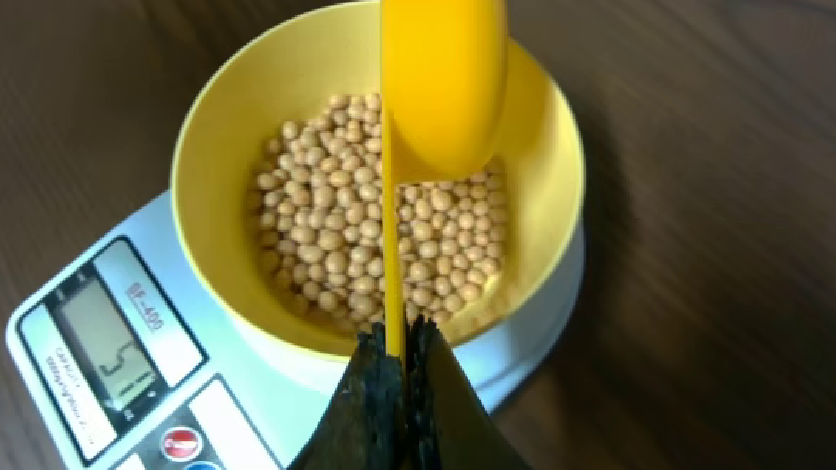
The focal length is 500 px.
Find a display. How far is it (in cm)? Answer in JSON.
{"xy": [101, 331], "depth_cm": 19.2}
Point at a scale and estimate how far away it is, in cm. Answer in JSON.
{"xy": [172, 395], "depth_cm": 17.9}
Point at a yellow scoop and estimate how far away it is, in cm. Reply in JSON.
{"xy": [444, 13], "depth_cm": 10.9}
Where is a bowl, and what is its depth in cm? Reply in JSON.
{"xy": [309, 61], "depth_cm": 18.0}
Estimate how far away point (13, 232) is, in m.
0.234
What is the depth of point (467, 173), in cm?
12.8
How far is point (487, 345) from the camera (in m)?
0.165
